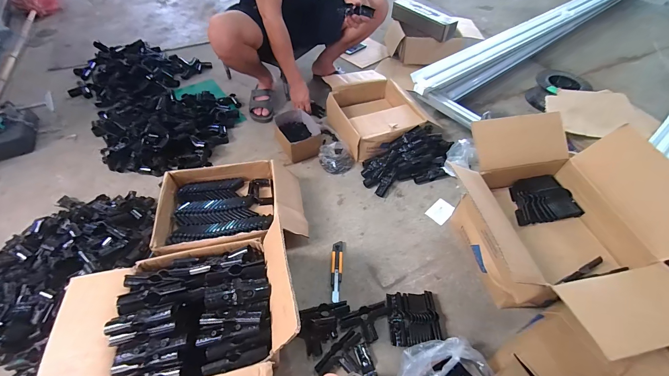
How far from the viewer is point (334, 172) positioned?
1.095 metres

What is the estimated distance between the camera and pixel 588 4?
1637 mm

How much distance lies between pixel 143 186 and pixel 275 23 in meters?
0.761

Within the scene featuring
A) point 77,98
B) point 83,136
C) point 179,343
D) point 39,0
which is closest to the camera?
point 179,343

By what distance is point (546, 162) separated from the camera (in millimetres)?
787

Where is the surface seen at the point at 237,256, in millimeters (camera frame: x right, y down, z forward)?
(-235, 166, 708)

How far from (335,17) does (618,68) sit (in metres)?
1.516

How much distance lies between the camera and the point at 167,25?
1.841m

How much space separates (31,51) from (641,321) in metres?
2.632

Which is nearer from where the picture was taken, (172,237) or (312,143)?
(172,237)

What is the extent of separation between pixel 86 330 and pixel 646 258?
46.99 inches

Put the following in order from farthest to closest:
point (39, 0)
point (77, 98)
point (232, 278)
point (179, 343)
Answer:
1. point (39, 0)
2. point (77, 98)
3. point (232, 278)
4. point (179, 343)

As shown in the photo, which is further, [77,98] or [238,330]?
[77,98]

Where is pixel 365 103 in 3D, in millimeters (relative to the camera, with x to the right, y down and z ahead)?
(139, -383, 1322)

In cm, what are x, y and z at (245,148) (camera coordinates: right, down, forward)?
(-35.3, -15.5, 115.4)

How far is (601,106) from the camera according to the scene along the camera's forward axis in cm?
113.3

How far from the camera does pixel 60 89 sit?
1.287 m

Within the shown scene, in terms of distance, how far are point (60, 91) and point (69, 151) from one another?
361mm

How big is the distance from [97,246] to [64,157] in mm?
569

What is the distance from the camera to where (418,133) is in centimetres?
106.3

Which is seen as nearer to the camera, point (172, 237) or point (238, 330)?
point (238, 330)

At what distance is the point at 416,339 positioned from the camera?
2.372 feet

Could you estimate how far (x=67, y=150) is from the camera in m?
1.147
